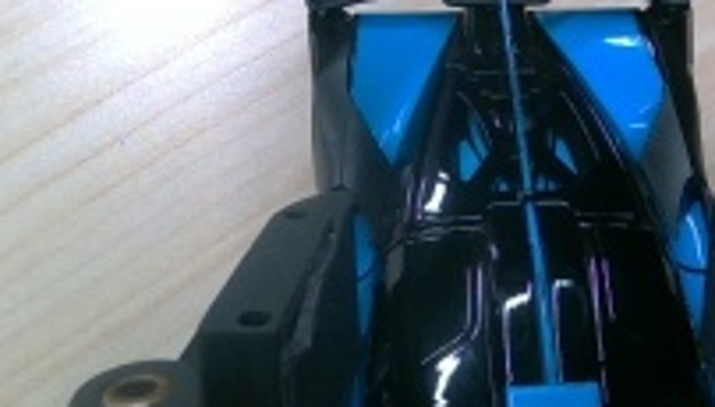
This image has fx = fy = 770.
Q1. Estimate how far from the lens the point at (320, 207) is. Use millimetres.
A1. 95 millimetres

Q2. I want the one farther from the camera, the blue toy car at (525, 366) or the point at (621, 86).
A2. the point at (621, 86)

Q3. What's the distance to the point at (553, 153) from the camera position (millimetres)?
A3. 97 millimetres

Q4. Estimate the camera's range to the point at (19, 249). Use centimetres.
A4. 14.9 centimetres

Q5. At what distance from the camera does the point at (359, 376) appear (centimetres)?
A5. 8.9 centimetres

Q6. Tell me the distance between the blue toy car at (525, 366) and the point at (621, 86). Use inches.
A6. 2.0 inches

